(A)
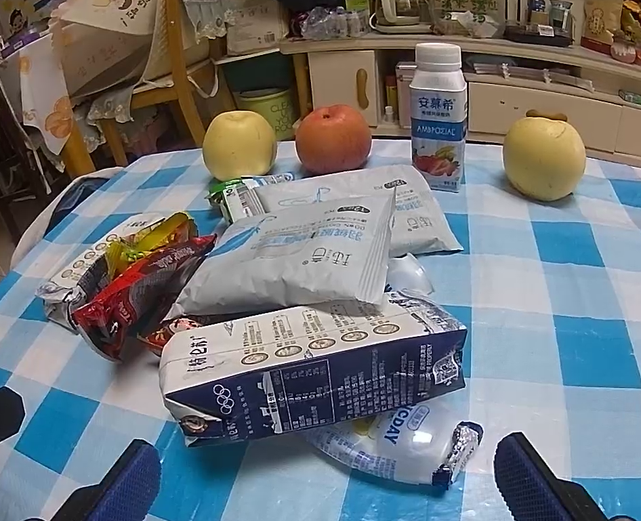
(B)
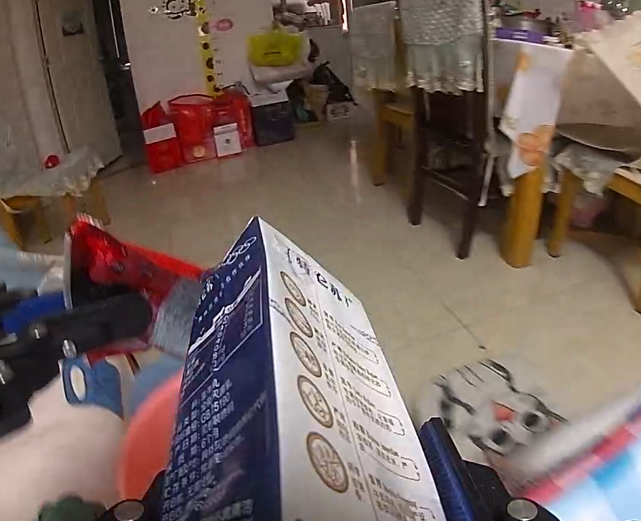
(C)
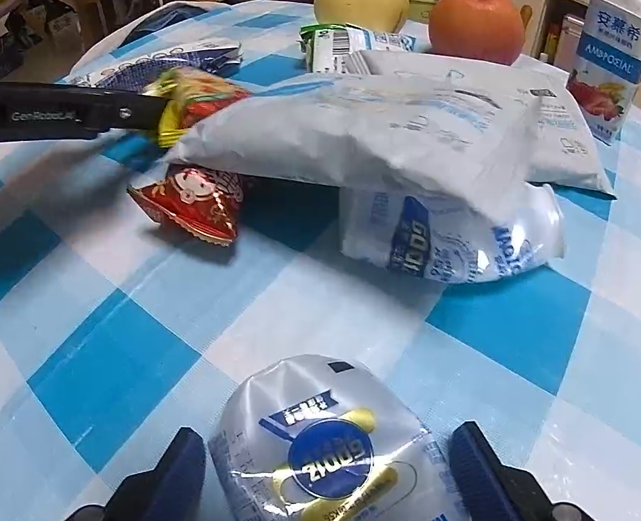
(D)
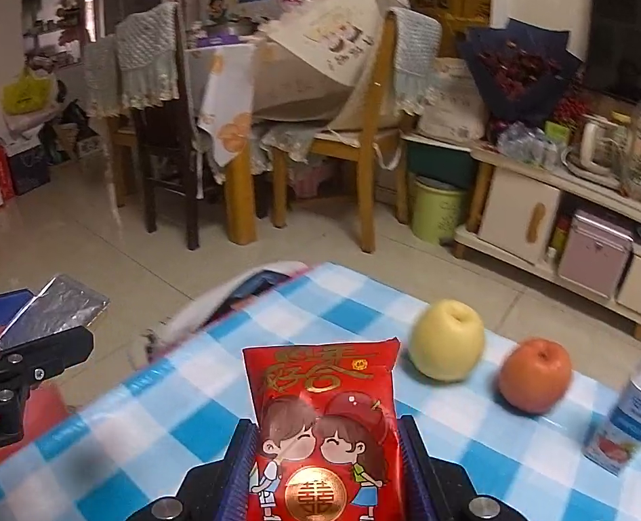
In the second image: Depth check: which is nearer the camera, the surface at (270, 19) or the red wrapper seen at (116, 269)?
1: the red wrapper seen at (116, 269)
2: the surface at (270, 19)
1: the red wrapper seen at (116, 269)
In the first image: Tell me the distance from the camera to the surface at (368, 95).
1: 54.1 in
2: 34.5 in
1: 54.1 in
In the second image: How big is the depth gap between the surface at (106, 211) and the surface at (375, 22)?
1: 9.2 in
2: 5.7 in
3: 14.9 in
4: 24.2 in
4: 24.2 in
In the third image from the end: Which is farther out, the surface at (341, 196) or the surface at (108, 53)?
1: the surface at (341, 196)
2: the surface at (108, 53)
2: the surface at (108, 53)
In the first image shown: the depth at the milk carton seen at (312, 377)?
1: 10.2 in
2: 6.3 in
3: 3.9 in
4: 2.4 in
2: 6.3 in
